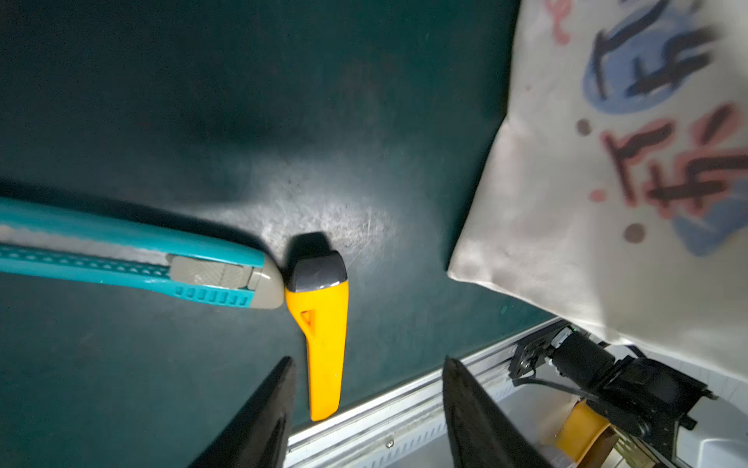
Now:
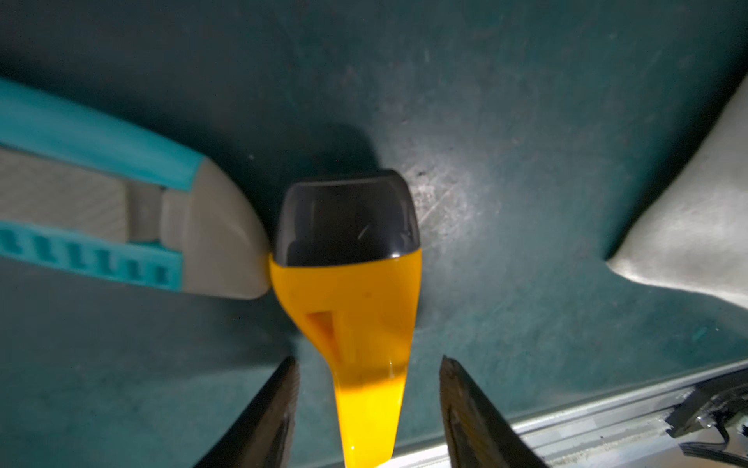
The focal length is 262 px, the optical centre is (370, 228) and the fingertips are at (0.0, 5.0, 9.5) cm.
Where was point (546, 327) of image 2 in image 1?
[418, 313]
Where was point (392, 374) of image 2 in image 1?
[338, 346]
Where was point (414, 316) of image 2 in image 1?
[347, 313]
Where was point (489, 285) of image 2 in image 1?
[384, 293]
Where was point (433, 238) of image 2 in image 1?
[354, 272]
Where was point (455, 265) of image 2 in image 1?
[366, 284]
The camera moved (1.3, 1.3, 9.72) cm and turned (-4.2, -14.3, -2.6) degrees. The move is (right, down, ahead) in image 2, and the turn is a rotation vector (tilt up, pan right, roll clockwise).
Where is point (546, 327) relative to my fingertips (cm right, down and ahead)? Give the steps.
Same point in image 1: (418, 313)
Lens distortion: small
Corrected for the turn = (418, 313) rotated by (4.2, 14.3, 2.6) degrees = (485, 302)
Shift in x = 485 - 546 = -61 px
Pixels from centre = 485 - 370 = 115 px
Depth = (focal length * move right - pixels from centre * move ahead) / shift = (262 * 1.3 - 115 * 9.72) / (-61) = (340.6 - 1117.8) / (-61) = -777.2 / (-61) = 12.7 cm
Right of the camera ≈ 8.5 cm
Down from the camera ≈ 4.5 cm
From the fingertips = (right, down, depth) - fingertips = (8.5, 4.5, 12.7) - (0.0, 5.0, 9.5) = (8.5, -0.5, 3.2) cm
Would the fingertips close on that exact spot? no
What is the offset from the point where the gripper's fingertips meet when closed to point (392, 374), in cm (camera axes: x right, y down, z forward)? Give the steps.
Same point in image 1: (338, 346)
Lens distortion: small, but non-square pixels can throw off triangulation
Depth by eye ≈ 8.5 cm
Right of the camera ≈ 0.7 cm
Down from the camera ≈ 4.4 cm
From the fingertips = (right, down, depth) - fingertips = (0.7, 4.4, 8.5) - (0.0, 5.0, 9.5) = (0.7, -0.6, -1.0) cm
Would the fingertips close on that exact spot? maybe
